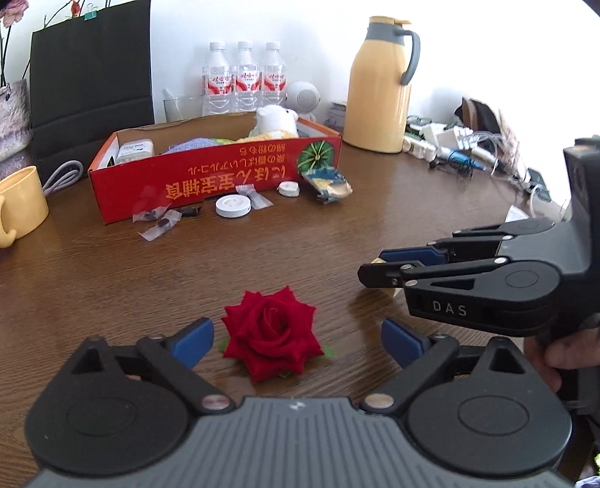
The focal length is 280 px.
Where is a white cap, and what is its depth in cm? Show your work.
Pixel: (230, 205)
Edge pixels: (215, 206), (251, 206)
Size in the image = 251 - 215 = 36 px
True size ≈ 4.1 cm
Distance from the camera = focal length × true size / size in the image = 280 × 4.1 / 36 = 31.9 cm
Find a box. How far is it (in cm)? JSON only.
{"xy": [176, 180], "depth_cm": 29.6}
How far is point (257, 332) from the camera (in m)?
0.15
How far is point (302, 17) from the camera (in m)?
0.51
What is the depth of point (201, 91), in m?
0.53
